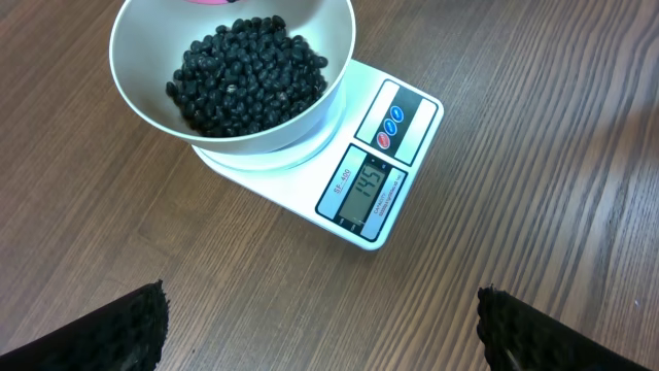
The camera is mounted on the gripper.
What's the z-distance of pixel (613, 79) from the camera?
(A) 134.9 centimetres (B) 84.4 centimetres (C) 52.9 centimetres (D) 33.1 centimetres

D

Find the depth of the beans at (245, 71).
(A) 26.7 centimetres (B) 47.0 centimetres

A

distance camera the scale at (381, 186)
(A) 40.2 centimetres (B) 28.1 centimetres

B

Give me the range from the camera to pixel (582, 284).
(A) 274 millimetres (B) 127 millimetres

A

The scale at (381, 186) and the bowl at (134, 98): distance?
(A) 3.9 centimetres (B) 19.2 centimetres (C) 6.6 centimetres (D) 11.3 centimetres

B

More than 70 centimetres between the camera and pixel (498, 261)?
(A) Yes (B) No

B

